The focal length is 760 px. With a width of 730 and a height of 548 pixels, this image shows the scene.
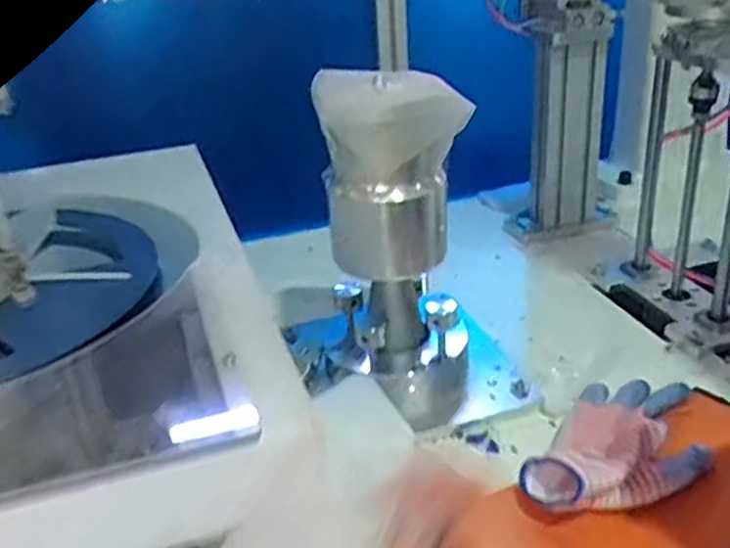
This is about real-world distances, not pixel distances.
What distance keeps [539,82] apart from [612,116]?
250 mm

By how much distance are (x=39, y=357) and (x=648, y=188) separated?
0.672 meters

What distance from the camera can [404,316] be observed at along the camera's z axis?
732 millimetres

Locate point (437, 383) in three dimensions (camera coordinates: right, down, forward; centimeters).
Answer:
(6.8, 10.2, 70.9)

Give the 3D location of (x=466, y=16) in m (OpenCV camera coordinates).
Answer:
(0.130, -0.331, 0.977)

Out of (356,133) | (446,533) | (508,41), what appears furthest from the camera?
(508,41)

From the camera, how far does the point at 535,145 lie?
100.6 centimetres

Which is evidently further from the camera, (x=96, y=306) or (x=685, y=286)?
(x=685, y=286)

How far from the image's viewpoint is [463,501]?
318mm

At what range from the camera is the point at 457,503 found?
1.040 feet

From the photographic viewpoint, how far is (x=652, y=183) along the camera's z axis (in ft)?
2.872

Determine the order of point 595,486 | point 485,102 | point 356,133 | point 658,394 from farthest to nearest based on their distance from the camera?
point 485,102 → point 658,394 → point 356,133 → point 595,486

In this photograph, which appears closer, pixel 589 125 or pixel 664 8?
pixel 664 8

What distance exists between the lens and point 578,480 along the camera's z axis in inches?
21.09

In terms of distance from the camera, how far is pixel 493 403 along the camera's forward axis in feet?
2.284

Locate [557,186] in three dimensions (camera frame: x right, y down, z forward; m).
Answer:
(0.257, -0.117, 1.017)

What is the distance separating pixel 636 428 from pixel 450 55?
59.3 cm

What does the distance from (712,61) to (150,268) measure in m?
0.532

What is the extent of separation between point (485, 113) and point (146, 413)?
624mm

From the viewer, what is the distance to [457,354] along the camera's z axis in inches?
28.66

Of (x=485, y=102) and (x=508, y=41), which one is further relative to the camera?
(x=485, y=102)

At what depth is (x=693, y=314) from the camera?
79.0 cm

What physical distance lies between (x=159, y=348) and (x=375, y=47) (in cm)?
53.9
